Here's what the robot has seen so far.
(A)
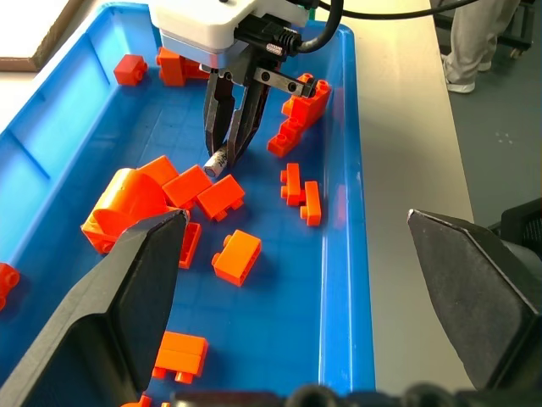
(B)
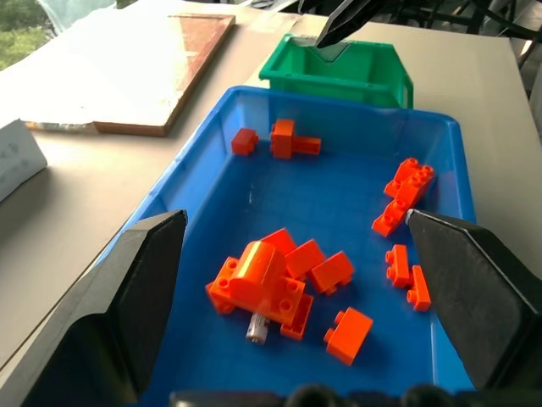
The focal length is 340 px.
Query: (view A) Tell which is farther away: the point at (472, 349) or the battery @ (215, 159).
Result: battery @ (215, 159)
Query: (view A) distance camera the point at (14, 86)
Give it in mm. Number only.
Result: 318
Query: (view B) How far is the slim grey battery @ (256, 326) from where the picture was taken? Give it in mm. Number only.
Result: 222
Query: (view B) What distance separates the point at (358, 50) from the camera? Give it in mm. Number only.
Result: 418
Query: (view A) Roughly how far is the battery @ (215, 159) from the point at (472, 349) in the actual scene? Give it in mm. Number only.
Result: 208
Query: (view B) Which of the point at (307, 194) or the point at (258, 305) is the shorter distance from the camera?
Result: point at (258, 305)
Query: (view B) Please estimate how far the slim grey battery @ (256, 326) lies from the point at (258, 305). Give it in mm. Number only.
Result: 16
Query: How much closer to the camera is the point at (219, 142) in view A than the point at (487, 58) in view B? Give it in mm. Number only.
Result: 297
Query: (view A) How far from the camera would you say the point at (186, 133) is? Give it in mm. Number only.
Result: 290
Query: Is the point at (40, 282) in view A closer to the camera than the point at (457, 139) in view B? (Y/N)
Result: Y
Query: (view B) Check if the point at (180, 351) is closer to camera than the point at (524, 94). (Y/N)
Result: Y
